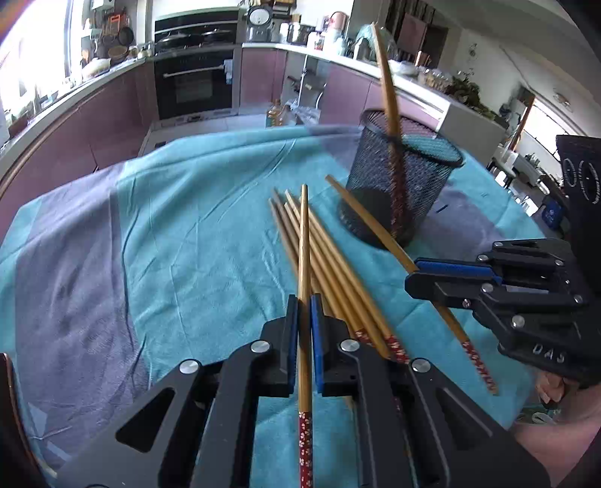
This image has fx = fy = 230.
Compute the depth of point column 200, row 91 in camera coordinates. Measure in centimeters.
Around 169.2 cm.

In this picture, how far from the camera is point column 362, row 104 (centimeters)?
Close to 93.4 cm.

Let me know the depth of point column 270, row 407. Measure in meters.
Close to 0.108 m.

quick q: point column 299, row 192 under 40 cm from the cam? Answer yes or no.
yes

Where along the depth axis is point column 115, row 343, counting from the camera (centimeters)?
Looks like 10.8 cm.

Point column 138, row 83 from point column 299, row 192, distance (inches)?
roughly 85.0 in

